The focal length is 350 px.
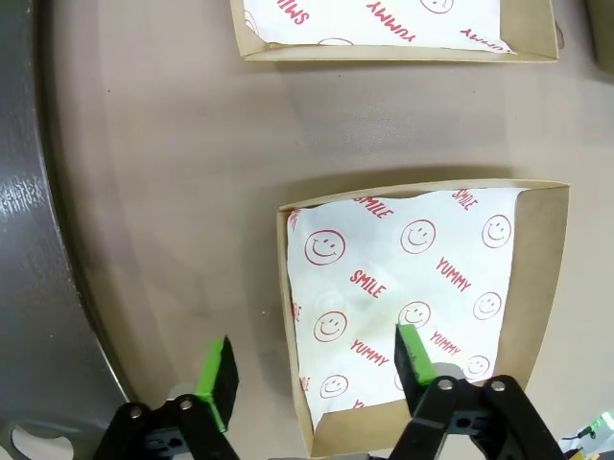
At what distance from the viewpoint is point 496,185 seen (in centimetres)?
14.0

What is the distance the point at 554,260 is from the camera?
5.56 inches

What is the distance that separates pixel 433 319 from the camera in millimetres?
176

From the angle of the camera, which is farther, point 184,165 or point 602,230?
point 602,230

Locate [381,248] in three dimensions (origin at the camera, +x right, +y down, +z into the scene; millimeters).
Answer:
(35, 7, 160)

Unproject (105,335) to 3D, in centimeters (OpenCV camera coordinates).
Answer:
(-11.3, 5.7, 16.6)

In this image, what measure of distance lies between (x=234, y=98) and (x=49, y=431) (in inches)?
11.40

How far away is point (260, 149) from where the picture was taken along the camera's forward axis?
144mm

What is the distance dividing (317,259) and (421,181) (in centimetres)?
6.0

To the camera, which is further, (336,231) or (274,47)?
(336,231)

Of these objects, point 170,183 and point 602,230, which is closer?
point 170,183

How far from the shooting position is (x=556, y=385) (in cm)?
21.0

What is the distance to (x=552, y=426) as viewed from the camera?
23.1 centimetres

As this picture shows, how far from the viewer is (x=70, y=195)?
0.142m

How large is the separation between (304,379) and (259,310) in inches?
1.94

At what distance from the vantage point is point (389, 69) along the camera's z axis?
136mm

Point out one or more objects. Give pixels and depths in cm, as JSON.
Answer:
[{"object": "empty lined box", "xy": [422, 287], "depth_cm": 16.9}, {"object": "dark grey tray", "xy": [28, 239], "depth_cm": 14.5}]

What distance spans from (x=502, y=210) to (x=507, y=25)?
9.5 cm
